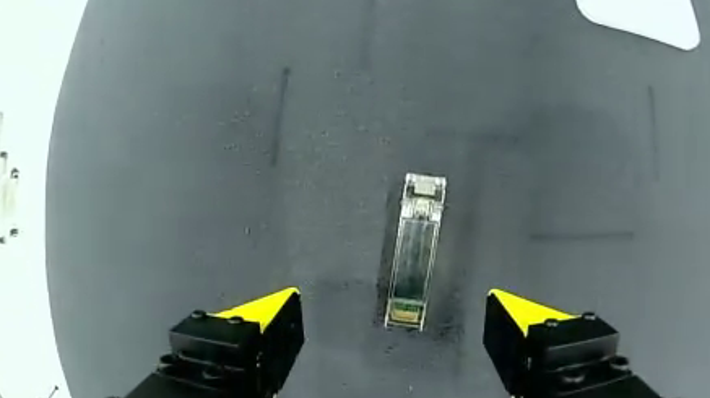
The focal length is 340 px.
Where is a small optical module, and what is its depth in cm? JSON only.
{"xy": [413, 252], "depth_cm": 11.7}
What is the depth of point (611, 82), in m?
0.127
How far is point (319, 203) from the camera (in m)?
0.125
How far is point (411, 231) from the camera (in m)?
0.117
